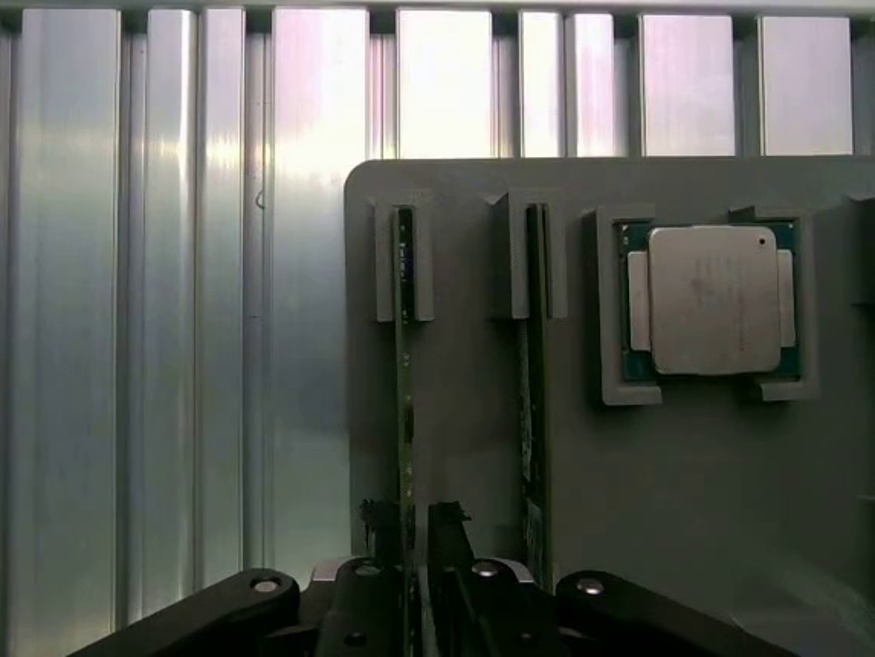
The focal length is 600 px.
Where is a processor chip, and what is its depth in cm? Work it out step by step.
Location: (712, 298)
Edges: (712, 225), (717, 374)
Span in the image = sqrt((717 - 712)**2 + (374 - 225)**2) = 149 px
Real span ~ 4.3 cm
Depth = focal length * real span / span in the image = 600 * 4.3 / 149 = 17.3 cm
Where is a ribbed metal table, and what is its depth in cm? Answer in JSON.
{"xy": [127, 321], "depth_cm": 18.9}
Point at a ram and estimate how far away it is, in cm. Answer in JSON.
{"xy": [403, 367], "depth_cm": 16.5}
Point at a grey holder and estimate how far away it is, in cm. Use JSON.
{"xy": [466, 382], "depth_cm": 18.1}
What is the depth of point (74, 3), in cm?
19.2
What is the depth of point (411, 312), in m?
0.163
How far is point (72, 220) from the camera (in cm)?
18.8
